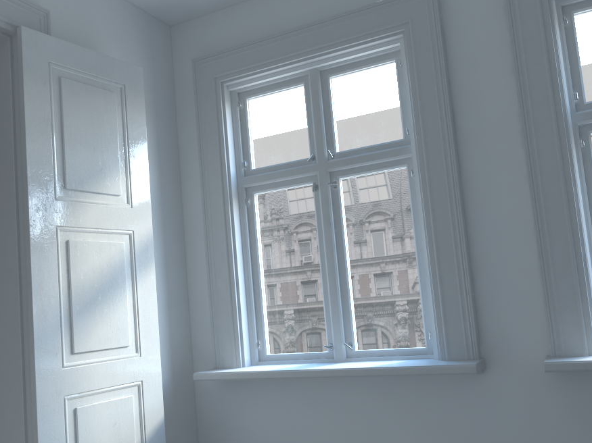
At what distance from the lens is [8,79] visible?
259 cm

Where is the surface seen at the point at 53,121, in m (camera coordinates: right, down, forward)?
(-1.06, -0.44, 2.64)

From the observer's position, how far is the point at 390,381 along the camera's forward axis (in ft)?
9.55

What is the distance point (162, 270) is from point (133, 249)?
428 mm

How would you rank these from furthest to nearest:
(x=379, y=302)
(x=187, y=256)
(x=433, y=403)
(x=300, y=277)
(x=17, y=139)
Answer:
(x=187, y=256)
(x=300, y=277)
(x=379, y=302)
(x=433, y=403)
(x=17, y=139)

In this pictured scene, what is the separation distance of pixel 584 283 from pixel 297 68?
1.80 meters

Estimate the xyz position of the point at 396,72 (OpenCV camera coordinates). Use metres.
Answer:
(0.51, -0.76, 3.10)

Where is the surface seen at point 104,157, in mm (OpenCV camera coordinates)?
(-902, -301, 2829)

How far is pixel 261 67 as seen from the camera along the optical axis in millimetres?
3315

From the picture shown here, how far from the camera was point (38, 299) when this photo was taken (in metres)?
2.44

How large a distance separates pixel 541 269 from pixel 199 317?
6.07 feet

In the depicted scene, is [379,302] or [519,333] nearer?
[519,333]

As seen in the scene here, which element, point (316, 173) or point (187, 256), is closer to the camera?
point (316, 173)

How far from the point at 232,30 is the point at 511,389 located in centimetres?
243

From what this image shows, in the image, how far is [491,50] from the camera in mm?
2841

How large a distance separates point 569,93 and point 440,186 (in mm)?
689

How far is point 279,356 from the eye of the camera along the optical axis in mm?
3246

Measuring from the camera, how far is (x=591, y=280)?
2.57 m

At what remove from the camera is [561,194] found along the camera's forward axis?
2.60 m

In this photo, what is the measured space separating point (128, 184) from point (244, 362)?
1.13 m

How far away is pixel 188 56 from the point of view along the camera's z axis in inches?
142

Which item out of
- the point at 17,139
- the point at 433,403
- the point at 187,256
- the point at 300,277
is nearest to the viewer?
the point at 17,139
